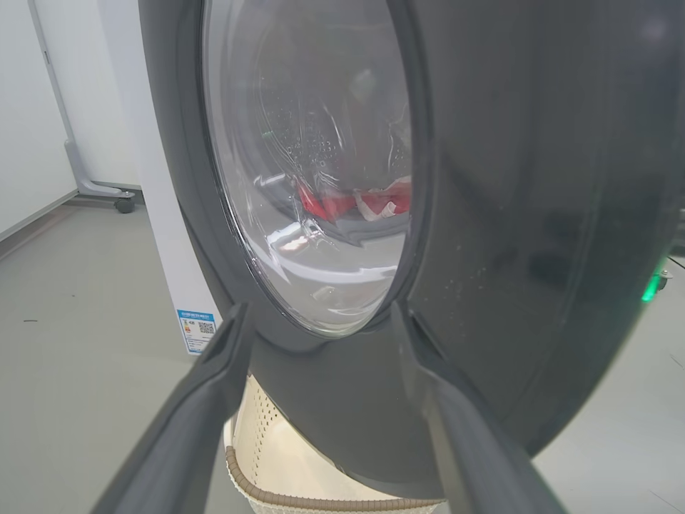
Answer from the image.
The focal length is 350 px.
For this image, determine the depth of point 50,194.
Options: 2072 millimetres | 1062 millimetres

1062 millimetres

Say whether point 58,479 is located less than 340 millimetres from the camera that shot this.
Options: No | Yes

No

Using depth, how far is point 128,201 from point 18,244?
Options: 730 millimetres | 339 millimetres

339 millimetres

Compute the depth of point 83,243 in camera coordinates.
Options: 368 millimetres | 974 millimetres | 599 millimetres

974 millimetres

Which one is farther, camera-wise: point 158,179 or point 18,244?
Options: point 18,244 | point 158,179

point 18,244

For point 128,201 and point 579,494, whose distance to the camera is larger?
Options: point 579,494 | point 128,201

point 128,201

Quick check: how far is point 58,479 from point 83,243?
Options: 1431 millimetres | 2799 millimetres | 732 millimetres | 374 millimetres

732 millimetres

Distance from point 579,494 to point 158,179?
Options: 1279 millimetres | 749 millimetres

749 millimetres

